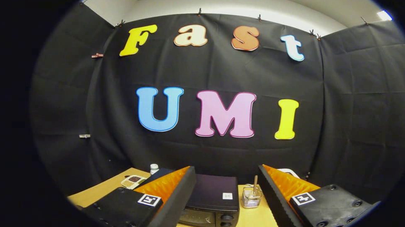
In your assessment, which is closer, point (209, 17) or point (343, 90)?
point (343, 90)

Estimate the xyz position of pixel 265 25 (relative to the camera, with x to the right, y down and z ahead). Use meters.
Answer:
(0.463, -0.831, 0.799)

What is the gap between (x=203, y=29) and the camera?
844 millimetres

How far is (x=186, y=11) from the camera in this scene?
89.1 centimetres

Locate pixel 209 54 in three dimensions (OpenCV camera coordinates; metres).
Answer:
(0.032, -0.458, 0.835)

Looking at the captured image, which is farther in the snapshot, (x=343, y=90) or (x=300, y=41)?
(x=300, y=41)

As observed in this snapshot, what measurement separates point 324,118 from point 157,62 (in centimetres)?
133.3

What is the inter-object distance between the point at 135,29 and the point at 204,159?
1.37 metres

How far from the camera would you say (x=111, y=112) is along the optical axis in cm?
87.1

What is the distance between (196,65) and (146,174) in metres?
0.92

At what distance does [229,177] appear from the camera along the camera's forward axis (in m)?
0.49

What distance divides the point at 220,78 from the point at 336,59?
0.99m

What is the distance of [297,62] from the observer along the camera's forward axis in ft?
2.55

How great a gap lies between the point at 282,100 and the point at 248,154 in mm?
473

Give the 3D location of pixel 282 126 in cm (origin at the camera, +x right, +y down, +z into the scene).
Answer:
(52.2, 10.7, 78.1)

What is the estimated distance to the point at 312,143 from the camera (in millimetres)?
755

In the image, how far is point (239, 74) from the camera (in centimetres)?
81.6

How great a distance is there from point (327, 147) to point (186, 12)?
1749 mm

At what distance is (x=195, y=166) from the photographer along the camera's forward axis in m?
0.84

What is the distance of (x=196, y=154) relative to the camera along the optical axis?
2.747 feet
